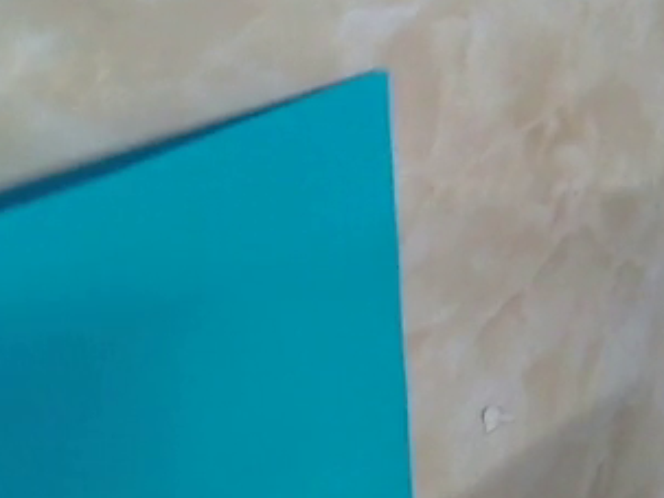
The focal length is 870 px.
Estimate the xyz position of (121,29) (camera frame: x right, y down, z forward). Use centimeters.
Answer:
(-2.8, -2.9, 11.3)

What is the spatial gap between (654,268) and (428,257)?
0.394ft

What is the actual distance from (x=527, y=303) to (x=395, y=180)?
65 millimetres

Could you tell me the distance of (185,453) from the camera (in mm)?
137

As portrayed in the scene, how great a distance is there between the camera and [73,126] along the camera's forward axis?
4.37 inches

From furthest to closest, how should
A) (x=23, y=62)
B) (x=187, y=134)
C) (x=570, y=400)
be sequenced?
(x=570, y=400)
(x=187, y=134)
(x=23, y=62)

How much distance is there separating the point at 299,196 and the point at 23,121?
50 millimetres

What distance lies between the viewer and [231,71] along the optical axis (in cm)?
12.8

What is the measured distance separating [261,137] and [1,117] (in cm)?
4.2

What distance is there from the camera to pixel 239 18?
12.7 centimetres

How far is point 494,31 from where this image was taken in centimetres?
17.5

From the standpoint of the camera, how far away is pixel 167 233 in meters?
0.124

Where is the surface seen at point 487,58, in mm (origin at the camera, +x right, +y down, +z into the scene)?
(32, -39, 176)

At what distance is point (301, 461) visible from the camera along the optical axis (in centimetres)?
15.9

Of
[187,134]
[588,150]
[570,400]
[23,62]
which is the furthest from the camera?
[570,400]

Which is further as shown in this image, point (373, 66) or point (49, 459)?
point (373, 66)

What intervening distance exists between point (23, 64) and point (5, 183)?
0.015 meters

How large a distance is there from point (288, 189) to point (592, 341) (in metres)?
0.134

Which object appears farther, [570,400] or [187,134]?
[570,400]

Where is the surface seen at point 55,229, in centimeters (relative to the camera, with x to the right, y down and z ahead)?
(-3.6, -0.3, 11.1)

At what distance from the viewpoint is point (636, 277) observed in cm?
25.6

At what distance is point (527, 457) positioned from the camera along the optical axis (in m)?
0.227

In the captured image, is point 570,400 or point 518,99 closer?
point 518,99
